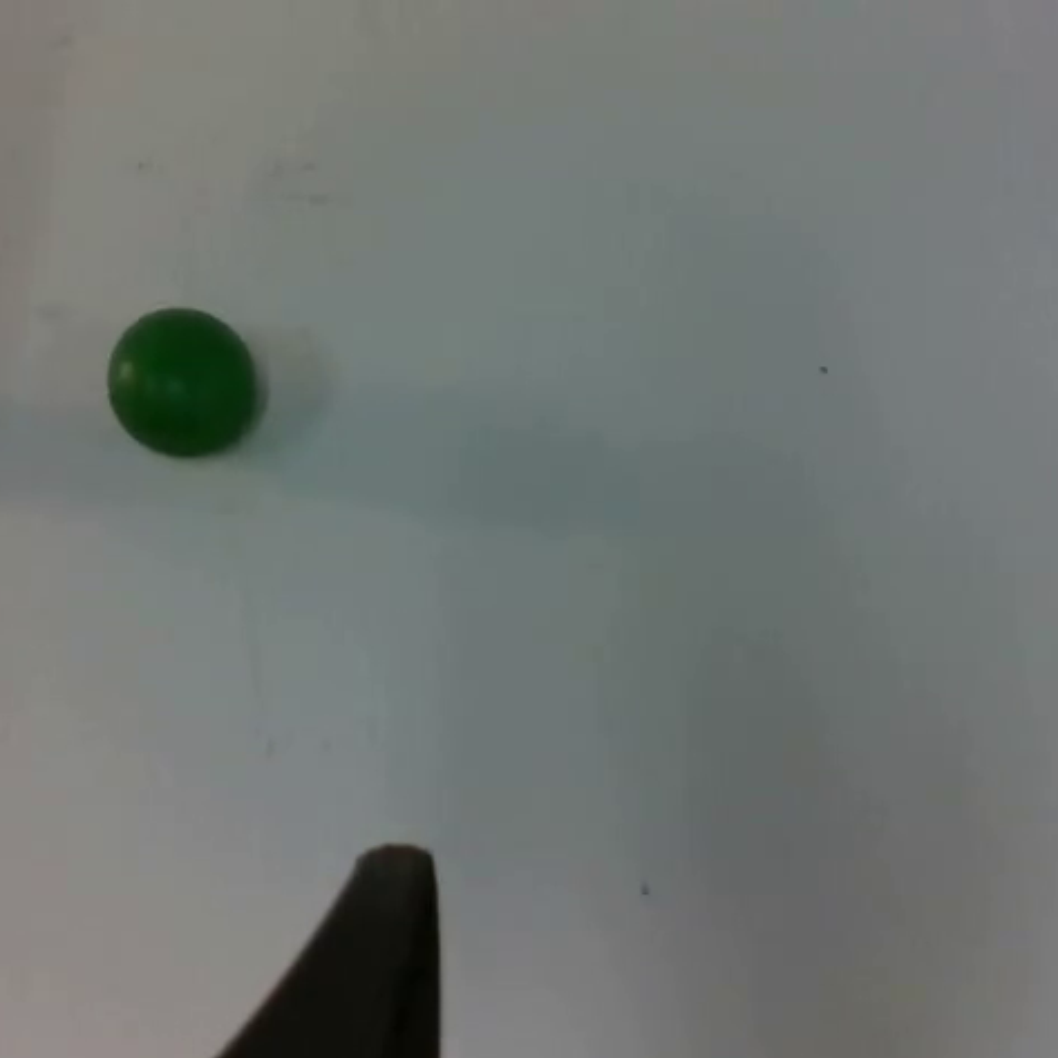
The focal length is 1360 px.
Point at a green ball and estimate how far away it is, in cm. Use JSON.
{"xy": [186, 381], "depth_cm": 39.8}
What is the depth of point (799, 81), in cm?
46.3
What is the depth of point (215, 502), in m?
0.422
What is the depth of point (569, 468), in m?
0.417
